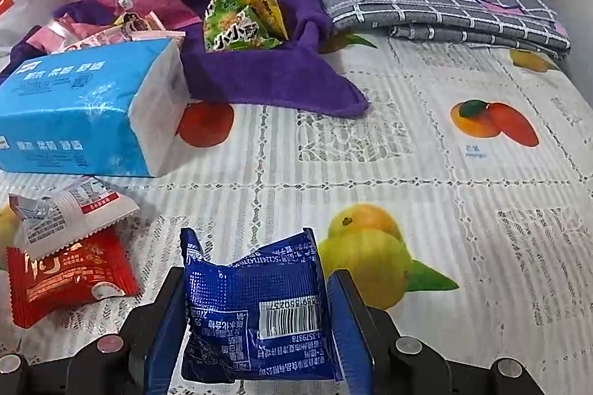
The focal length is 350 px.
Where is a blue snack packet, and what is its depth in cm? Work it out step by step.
Pixel: (257, 313)
Edge pixels: (187, 305), (328, 305)
Apparent size = 328 − 187 = 141 px
Real size ≈ 4.4 cm
Distance = focal length × real size ÷ apparent size = 350 × 4.4 ÷ 141 = 10.9 cm
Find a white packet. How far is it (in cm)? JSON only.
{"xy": [57, 220], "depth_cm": 16.5}
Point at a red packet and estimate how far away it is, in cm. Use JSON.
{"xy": [92, 269], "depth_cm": 15.7}
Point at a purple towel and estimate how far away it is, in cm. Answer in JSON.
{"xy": [289, 75], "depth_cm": 24.1}
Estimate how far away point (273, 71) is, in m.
0.24
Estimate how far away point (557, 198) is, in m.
0.18
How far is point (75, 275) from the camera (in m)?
0.15
